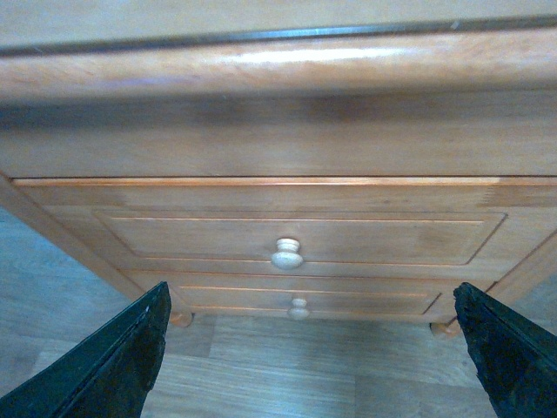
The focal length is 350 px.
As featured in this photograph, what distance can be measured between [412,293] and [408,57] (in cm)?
27.3

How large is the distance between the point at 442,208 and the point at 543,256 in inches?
4.53

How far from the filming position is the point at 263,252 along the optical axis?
29.0 cm

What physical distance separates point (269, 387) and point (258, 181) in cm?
41.4

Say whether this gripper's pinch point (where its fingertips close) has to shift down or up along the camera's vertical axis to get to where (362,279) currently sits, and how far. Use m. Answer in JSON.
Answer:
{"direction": "down", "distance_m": 0.040}

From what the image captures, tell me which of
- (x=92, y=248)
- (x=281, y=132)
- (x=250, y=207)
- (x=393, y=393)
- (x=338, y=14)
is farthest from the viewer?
(x=393, y=393)

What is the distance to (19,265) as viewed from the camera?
0.699m

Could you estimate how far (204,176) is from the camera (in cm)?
22.0

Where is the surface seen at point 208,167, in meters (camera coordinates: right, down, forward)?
(-0.043, -0.028, 0.209)

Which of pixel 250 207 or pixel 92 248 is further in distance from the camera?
pixel 92 248

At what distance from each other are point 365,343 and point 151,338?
0.509 metres

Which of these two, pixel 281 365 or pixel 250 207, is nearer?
pixel 250 207

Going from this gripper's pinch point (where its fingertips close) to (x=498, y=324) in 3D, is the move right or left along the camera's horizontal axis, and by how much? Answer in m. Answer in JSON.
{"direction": "right", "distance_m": 0.044}

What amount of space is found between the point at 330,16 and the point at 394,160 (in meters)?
0.085

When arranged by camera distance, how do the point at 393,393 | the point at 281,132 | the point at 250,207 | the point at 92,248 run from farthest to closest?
the point at 393,393 > the point at 92,248 > the point at 250,207 > the point at 281,132

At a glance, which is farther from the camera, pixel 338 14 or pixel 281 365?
pixel 281 365

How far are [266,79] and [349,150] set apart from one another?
2.58 inches

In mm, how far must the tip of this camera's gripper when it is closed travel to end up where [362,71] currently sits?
89

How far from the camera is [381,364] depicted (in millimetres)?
517

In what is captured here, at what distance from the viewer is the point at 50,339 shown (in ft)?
1.988

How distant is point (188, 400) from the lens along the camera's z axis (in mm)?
522

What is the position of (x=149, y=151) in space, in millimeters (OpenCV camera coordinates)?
(-75, -36, 201)

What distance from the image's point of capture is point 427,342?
20.71 inches

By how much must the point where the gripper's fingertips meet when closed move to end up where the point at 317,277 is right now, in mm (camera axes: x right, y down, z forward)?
(29, 39, 231)

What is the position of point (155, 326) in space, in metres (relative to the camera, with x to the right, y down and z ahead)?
(-0.031, 0.029, 0.088)

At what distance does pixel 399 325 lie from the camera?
0.544m

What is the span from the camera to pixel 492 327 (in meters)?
0.084
